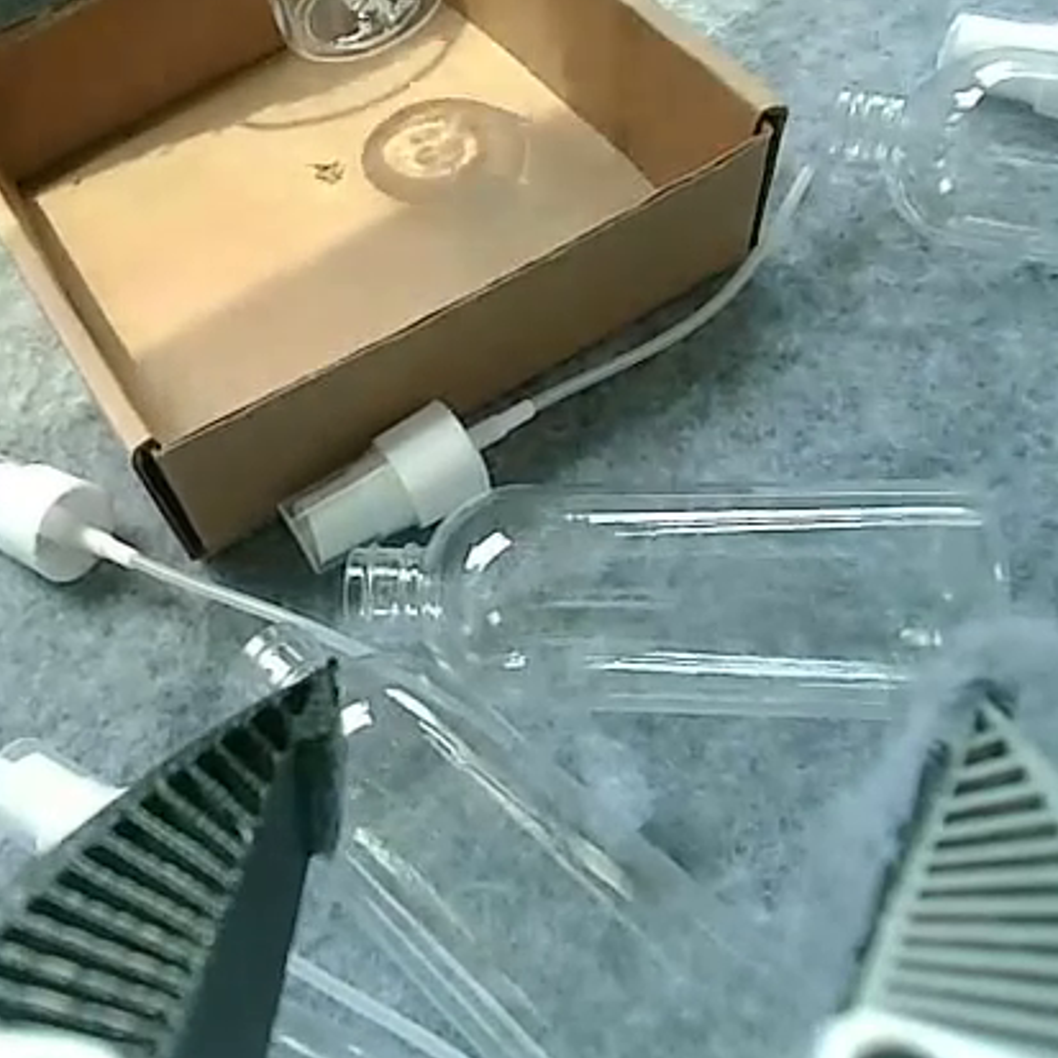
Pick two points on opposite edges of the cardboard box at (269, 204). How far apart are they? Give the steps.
True size ≈ 15.4 cm
Edges: (52, 322), (646, 0)
Size in the image = √((646 - 52)² + (322 - 0)²) = 676 px
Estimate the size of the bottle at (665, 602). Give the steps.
True size ≈ 12.6 cm
Edges: (346, 600), (995, 605)
Size in the image = √((995 - 346)² + (605 - 600)²) = 649 px
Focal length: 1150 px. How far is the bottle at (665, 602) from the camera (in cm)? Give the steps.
Distance = focal length × true size / size in the image = 1150 × 12.6 / 649 = 22.3 cm
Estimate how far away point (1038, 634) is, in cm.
21.6
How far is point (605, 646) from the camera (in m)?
0.230
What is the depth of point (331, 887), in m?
0.214
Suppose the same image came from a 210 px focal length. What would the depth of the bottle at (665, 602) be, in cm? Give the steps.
Distance = focal length × true size / size in the image = 210 × 12.6 / 649 = 4.1 cm
